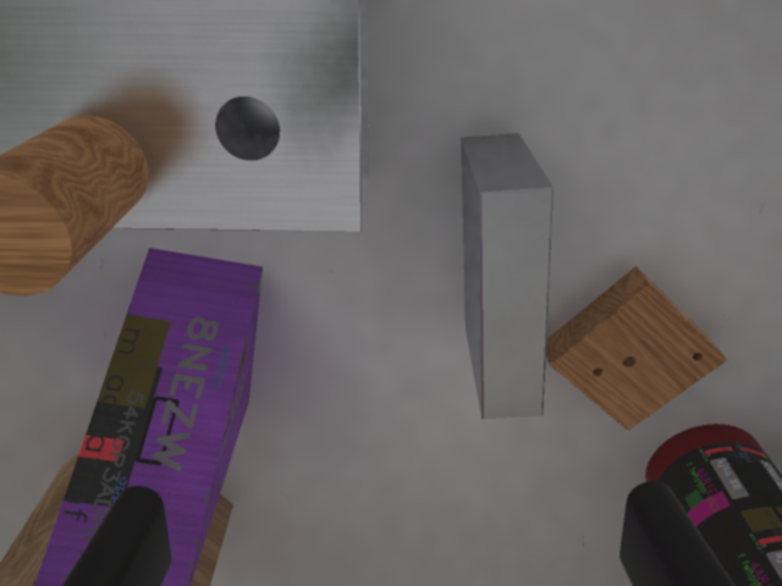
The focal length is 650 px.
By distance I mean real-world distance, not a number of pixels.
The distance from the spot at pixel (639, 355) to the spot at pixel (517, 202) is 13.5 cm.
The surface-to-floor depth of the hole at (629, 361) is 0.4 cm.
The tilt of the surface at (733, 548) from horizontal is 90 deg.
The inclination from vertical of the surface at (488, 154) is 0 deg.
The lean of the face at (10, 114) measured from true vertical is 90 deg.
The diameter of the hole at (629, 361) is 0.6 cm.
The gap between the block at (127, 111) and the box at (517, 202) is 4.0 cm.
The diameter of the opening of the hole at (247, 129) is 2.2 cm.
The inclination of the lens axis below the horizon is 62 deg.
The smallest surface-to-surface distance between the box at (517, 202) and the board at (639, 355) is 1.8 cm.
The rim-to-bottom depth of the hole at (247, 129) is 3.2 cm.
